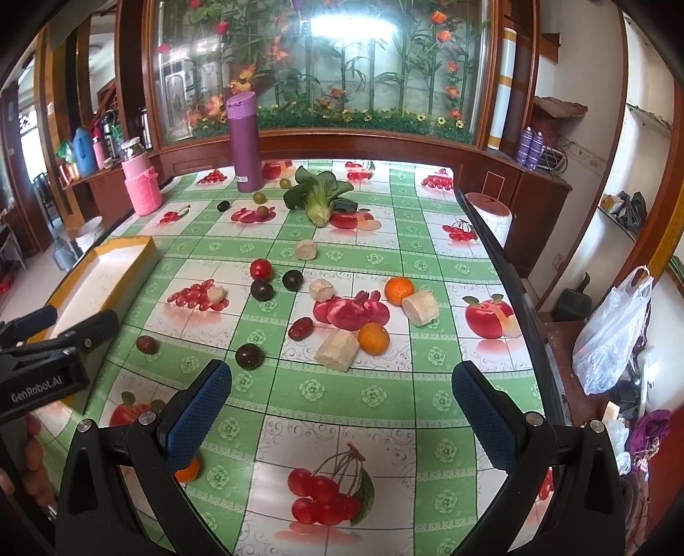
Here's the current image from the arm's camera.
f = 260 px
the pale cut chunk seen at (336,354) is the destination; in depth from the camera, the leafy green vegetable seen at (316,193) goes closer
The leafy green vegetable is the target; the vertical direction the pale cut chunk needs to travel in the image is up.
